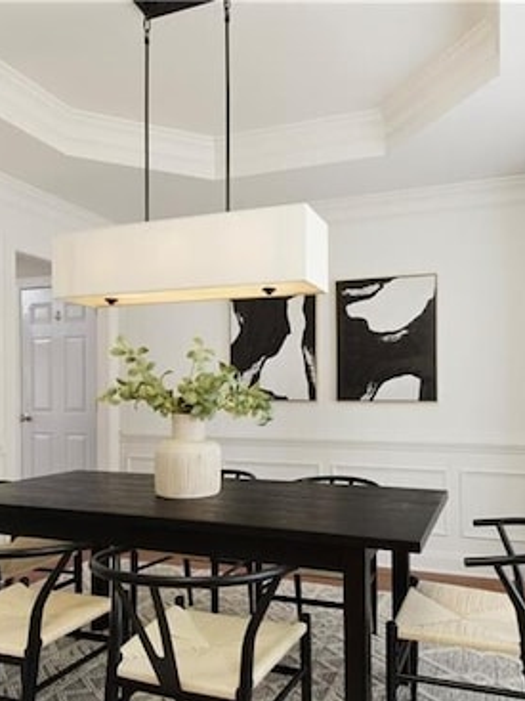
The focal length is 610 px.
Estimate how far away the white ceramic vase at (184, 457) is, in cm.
243.8
